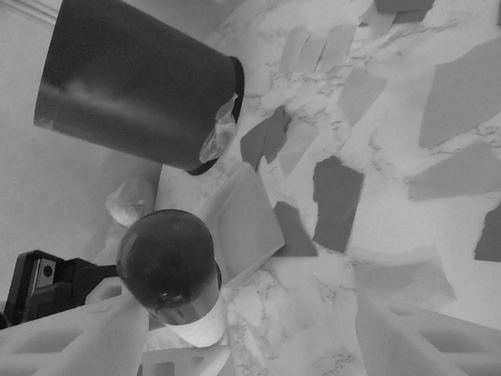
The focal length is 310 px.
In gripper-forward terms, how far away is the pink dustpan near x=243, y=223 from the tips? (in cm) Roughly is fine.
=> 29 centimetres
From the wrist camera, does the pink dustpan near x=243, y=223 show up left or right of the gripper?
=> left
